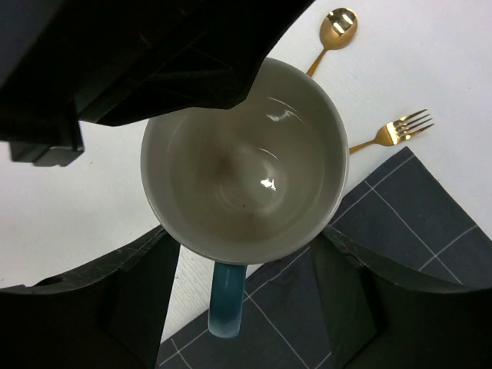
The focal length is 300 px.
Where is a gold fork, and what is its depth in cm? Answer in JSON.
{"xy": [398, 131], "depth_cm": 33.3}
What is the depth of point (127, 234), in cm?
32.9
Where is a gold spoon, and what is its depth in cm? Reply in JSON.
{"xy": [339, 27], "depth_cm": 33.7}
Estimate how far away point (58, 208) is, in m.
0.34
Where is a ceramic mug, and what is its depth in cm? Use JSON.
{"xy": [244, 180], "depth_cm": 14.0}
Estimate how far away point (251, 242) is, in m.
0.12
